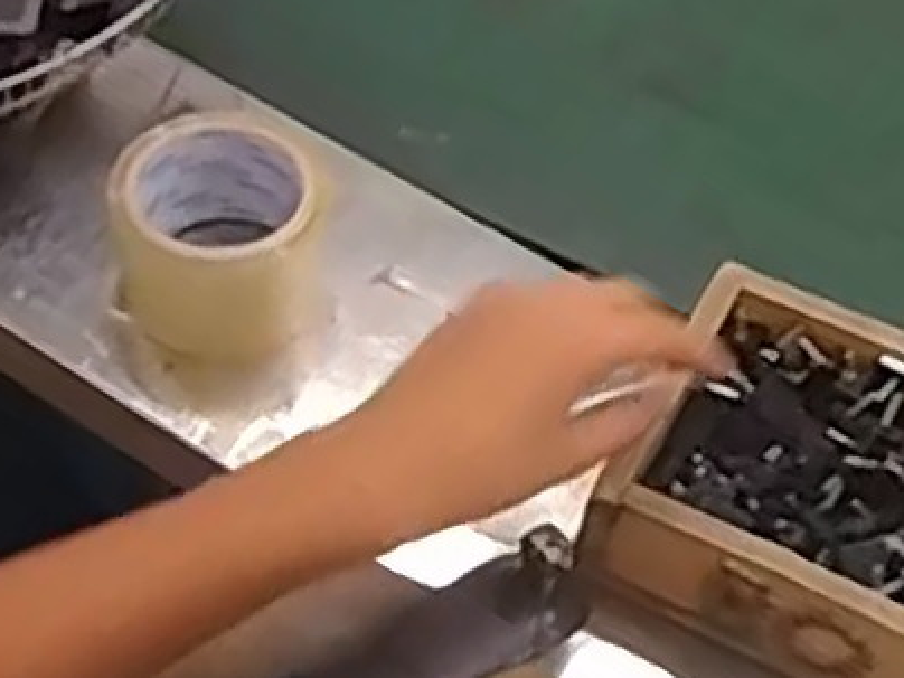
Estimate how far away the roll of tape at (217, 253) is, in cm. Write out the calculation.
Edge pixels: (216, 110), (216, 365)
Physical size ≈ 12.0 cm
Size in the image = 365 − 110 = 255 px
Focal length ≈ 1490 px
Depth = focal length × physical size / size in the image = 1490 × 12.0 / 255 = 70.1 cm
